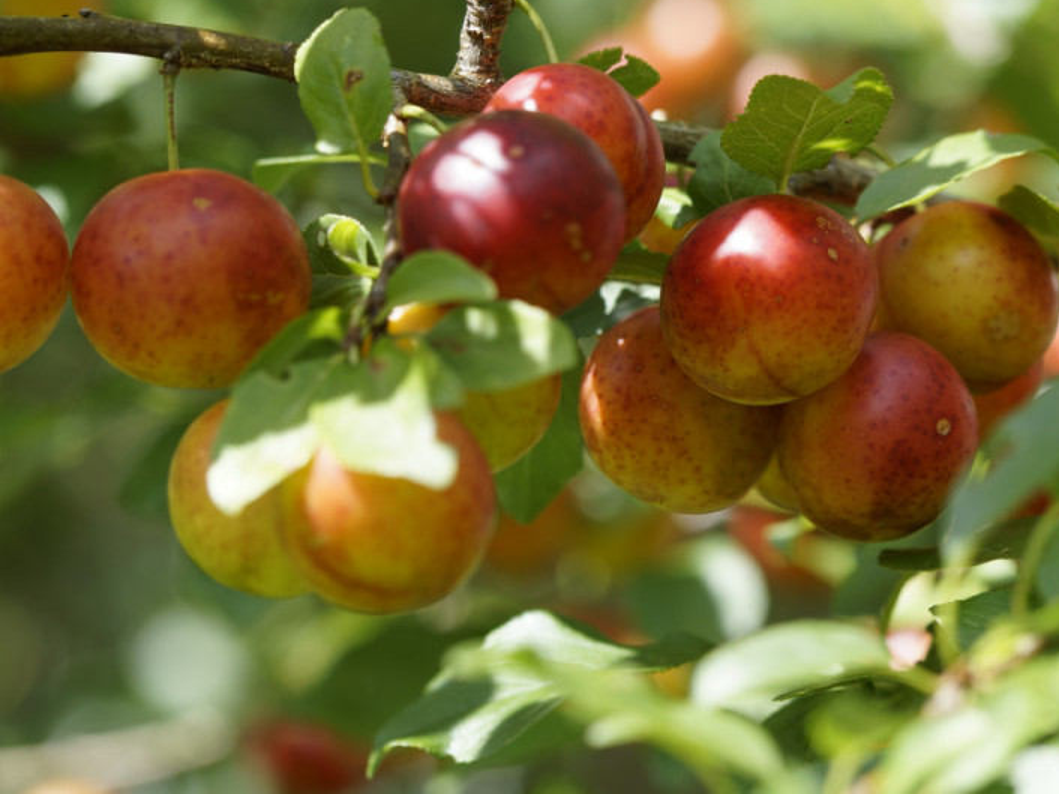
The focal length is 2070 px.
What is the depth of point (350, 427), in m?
0.189
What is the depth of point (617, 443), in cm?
23.7
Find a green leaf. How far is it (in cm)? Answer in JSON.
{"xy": [509, 686], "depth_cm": 23.7}
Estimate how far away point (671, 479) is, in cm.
23.6
